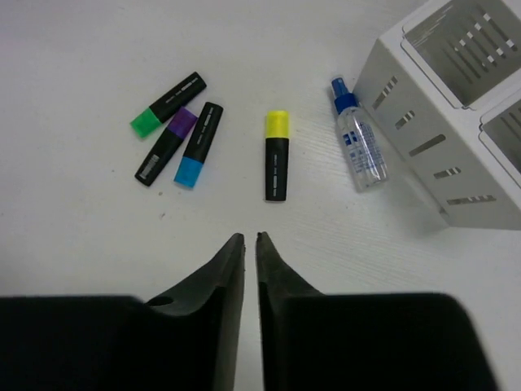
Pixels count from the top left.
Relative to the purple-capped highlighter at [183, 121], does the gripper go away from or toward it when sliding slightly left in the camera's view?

toward

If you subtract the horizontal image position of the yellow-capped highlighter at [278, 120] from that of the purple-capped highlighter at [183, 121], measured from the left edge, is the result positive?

no

